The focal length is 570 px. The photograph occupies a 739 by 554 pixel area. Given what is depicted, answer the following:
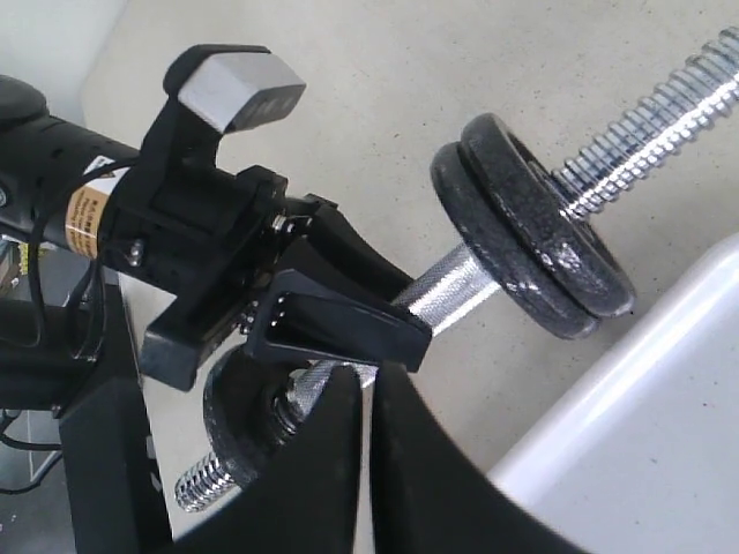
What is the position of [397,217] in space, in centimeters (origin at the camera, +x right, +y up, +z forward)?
(1.9, 2.1, 34.7)

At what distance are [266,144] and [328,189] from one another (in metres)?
0.100

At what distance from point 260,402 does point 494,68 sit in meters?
0.222

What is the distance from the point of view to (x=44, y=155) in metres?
0.241

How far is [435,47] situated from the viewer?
363mm

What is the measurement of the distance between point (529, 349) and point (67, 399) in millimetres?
428

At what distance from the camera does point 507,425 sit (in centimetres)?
26.7

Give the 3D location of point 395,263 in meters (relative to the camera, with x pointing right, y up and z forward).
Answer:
(0.017, -0.007, 0.339)

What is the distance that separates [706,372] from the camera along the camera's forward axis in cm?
21.6

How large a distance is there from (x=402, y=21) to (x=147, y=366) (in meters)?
0.293

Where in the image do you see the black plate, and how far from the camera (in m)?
(566,260), 0.162 m

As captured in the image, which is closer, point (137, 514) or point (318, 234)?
point (318, 234)

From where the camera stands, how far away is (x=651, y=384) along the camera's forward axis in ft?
0.747

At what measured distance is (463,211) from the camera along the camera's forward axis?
0.173m

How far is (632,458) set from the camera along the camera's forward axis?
22.6 centimetres

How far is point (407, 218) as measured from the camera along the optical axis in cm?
34.2

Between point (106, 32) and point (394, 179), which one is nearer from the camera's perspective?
point (394, 179)

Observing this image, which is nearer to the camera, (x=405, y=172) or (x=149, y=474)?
(x=405, y=172)
